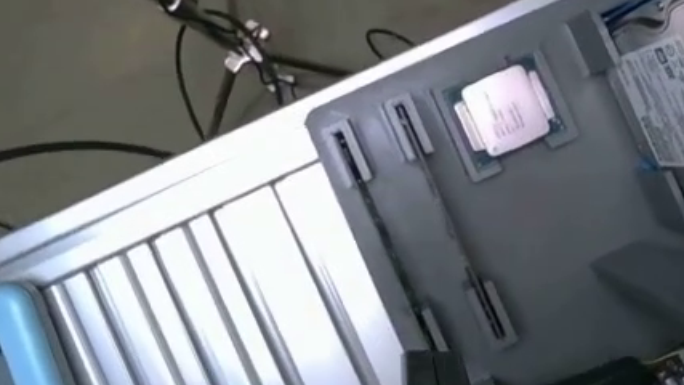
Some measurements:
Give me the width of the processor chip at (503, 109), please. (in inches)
Maybe 2.0 inches.
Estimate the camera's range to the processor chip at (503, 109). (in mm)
346 millimetres, roughly.
